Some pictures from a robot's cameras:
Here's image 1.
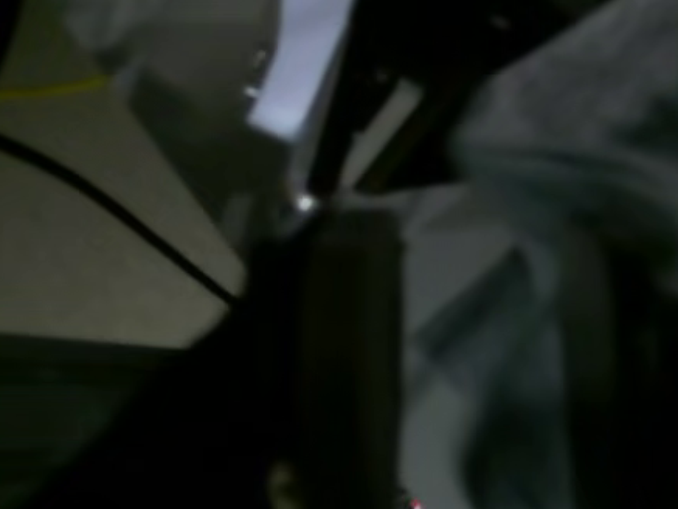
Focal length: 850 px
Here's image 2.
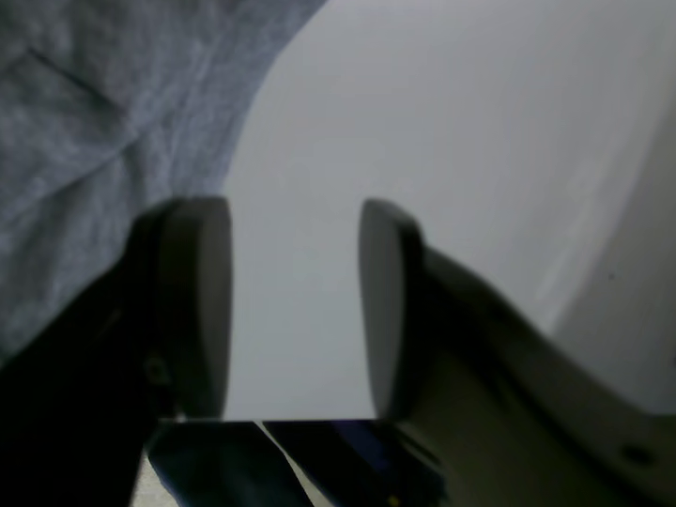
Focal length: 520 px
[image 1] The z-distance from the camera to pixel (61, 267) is 4.5 feet.
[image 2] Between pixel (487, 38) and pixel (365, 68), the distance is 0.3 feet.
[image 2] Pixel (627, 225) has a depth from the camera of 1.4 feet.
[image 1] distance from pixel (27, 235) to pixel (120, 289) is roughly 0.7 feet
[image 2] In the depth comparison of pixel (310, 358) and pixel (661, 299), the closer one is pixel (310, 358).
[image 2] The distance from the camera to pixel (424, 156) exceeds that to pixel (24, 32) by 0.4 feet.
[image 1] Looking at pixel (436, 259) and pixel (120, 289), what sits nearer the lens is pixel (436, 259).
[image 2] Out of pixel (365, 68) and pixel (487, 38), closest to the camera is pixel (365, 68).
